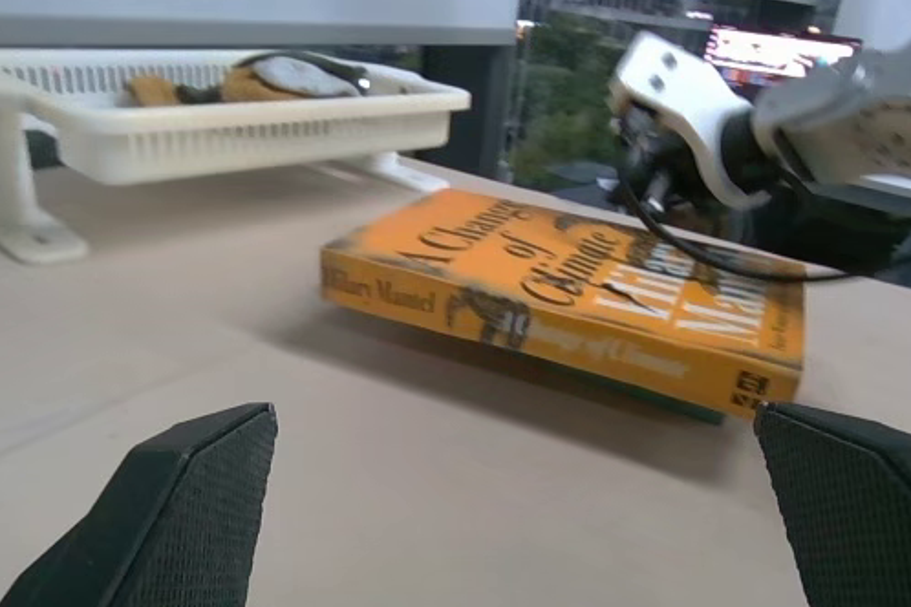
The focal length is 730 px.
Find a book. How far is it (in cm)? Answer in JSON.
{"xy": [586, 293], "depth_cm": 36.3}
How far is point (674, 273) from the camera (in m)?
0.395
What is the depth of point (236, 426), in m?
0.090
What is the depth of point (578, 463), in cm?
33.8
